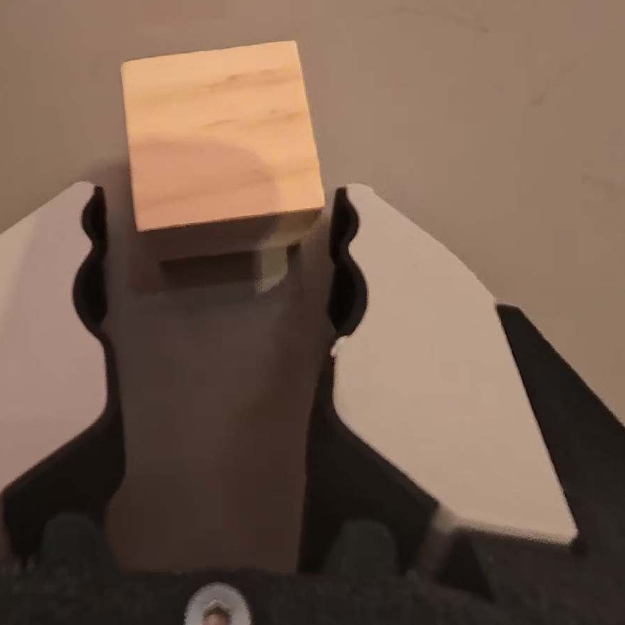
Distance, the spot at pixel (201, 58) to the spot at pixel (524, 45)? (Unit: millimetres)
105 millimetres.

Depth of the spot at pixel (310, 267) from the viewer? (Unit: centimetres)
15.3 centimetres.

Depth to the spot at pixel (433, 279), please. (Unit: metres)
0.101 metres.

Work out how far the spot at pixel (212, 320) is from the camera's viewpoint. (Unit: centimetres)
14.7 centimetres.

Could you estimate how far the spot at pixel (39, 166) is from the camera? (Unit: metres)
0.143 metres.

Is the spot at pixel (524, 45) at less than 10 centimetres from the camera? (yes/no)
No.

